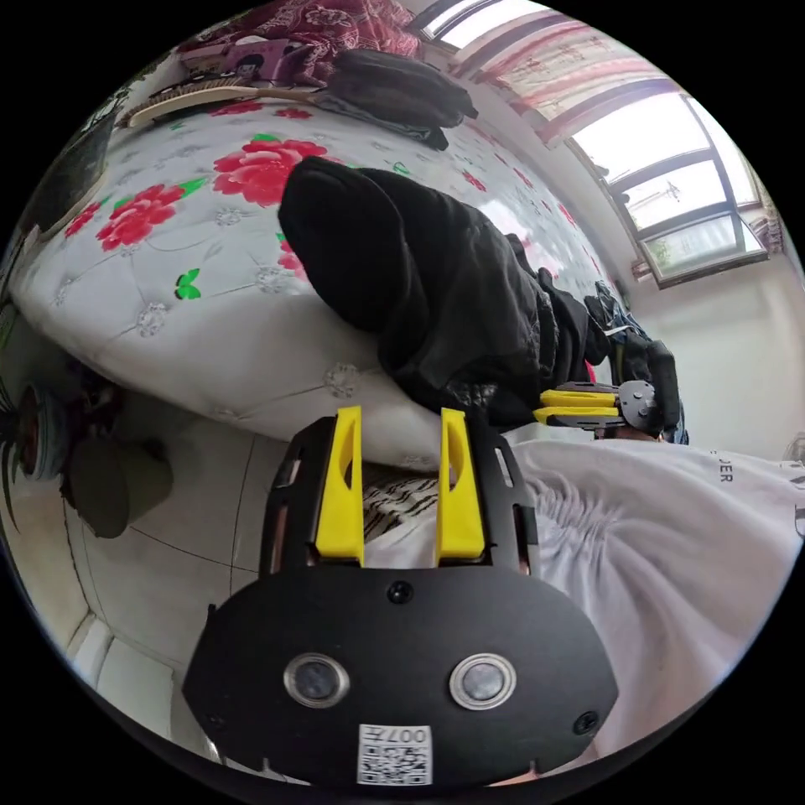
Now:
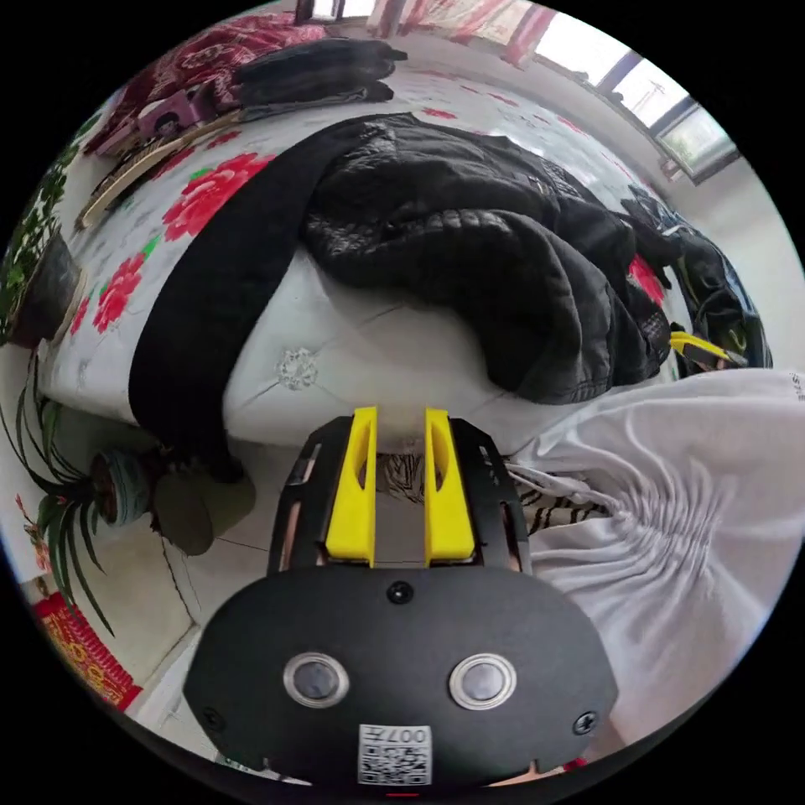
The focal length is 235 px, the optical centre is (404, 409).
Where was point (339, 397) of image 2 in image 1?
[371, 413]
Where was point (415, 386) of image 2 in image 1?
[426, 418]
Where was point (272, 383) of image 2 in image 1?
[315, 385]
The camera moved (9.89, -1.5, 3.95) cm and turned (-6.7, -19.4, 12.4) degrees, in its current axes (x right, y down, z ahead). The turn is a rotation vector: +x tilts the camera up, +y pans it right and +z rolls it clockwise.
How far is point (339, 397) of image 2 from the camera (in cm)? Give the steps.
Match in image 1: (371, 413)
Lens distortion: small
Without the rotation = (371, 413) rotated by (6.7, 19.4, -12.4) degrees = (450, 384)
Parallax in x = 450 - 339 = 111 px
Pixels from centre = 450 - 404 = 46 px
Depth = (focal length × move right - pixels from centre × move ahead) / parallax = (235 × 9.89 - 46 × 3.95) / 111 = (2324.15 - 181.7) / 111 = 2142.45 / 111 = 19.3 cm
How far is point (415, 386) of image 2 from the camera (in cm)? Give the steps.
Match in image 1: (426, 418)
Lens distortion: small
Without the rotation = (426, 418) rotated by (6.7, 19.4, -12.4) degrees = (510, 375)
Parallax in x = 510 - 415 = 95 px
Pixels from centre = 510 - 404 = 106 px
Depth = (focal length × move right - pixels from centre × move ahead) / parallax = (235 × 9.89 - 106 × 3.95) / 95 = (2324.15 - 418.7) / 95 = 1905.45 / 95 = 20.1 cm
